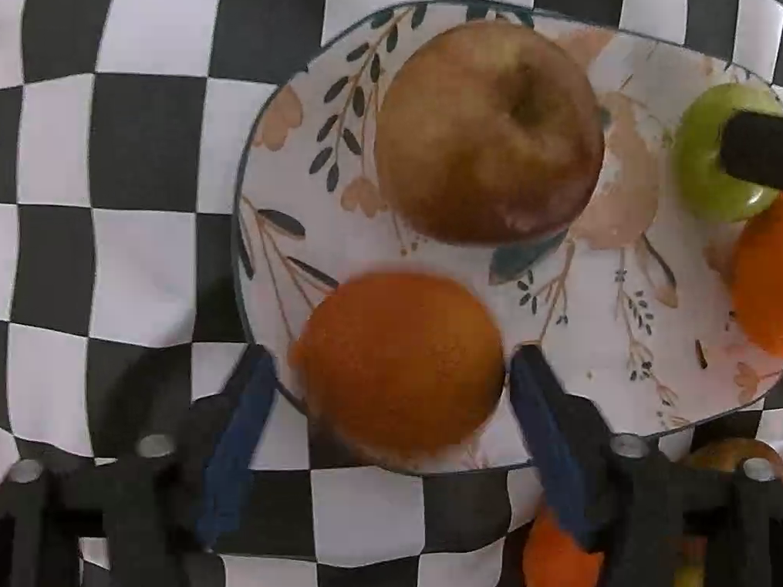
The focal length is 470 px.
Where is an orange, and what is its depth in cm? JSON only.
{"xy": [396, 359], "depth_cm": 10.3}
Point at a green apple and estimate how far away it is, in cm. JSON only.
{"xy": [718, 196], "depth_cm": 14.7}
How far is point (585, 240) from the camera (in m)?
0.170
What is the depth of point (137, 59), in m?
0.134
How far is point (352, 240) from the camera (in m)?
0.154
